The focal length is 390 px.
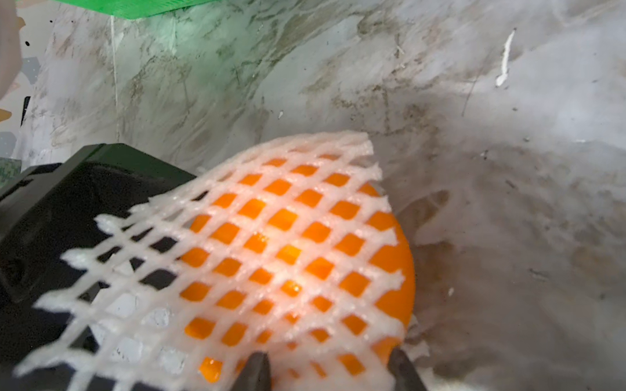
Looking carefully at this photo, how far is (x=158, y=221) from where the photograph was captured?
0.123 m

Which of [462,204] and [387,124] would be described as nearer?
[462,204]

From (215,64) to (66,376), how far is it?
199mm

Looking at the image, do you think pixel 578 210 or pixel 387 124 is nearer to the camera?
pixel 578 210

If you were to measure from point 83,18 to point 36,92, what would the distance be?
5.96 inches

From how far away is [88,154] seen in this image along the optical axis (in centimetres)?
14.6

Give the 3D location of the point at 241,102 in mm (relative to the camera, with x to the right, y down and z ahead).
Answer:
(-42, -52, 227)

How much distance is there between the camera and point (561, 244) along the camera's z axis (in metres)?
0.114

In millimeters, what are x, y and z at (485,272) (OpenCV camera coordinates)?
(56, 23, 128)

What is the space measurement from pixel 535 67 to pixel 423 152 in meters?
0.046

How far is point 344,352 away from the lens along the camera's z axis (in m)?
0.097

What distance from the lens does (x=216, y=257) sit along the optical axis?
0.113 meters

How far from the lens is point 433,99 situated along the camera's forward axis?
0.146m

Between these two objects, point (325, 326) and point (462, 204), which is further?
point (462, 204)

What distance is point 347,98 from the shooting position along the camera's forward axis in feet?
0.571

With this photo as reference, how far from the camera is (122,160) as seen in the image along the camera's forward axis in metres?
0.153

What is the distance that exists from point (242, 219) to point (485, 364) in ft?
0.281
